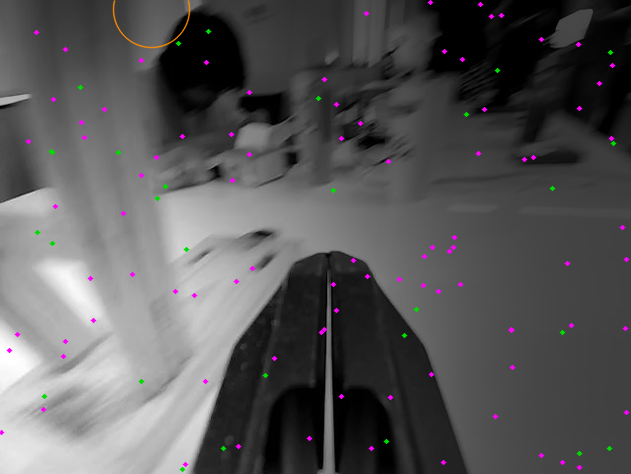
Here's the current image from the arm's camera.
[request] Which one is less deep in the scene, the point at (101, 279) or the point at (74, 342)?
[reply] point at (101, 279)
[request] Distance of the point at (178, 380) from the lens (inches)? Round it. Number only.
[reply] 8
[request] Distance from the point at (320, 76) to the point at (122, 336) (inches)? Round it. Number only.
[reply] 20
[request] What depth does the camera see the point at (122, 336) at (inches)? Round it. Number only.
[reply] 7
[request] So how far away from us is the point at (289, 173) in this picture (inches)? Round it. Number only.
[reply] 28
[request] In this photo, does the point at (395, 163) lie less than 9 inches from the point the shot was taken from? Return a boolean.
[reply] false
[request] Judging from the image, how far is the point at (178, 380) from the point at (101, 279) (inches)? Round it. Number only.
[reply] 4
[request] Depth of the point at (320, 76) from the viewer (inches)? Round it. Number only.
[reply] 21
